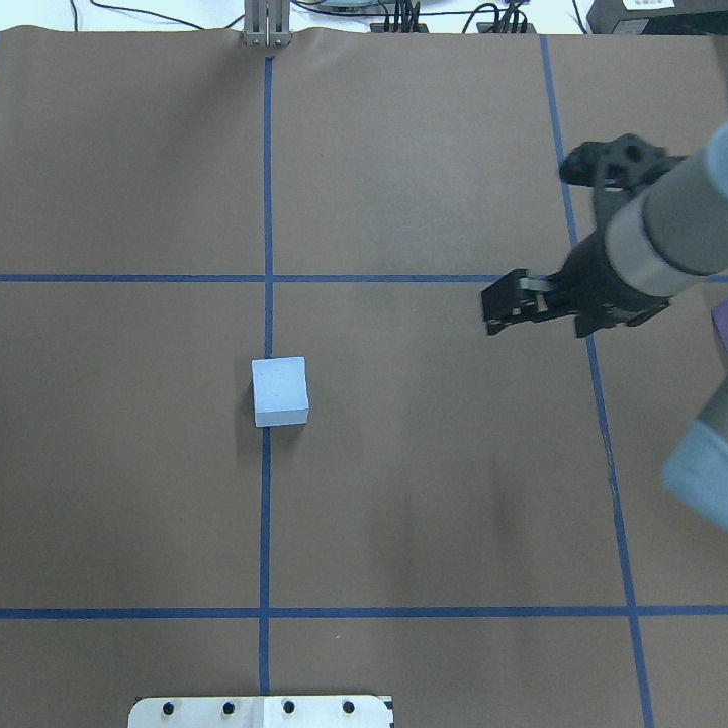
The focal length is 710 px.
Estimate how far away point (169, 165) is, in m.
0.962
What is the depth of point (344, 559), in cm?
78.1
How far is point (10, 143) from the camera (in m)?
0.969
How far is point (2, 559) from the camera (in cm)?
76.9
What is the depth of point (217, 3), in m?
1.204
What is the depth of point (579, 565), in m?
0.782
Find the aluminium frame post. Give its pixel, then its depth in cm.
(266, 22), 99.1 cm
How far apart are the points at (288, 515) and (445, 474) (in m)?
0.187
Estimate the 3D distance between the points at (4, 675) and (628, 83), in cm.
110.8
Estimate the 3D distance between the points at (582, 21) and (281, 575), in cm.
103.8
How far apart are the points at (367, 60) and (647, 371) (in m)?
0.577
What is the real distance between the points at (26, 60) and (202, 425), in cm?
60.5
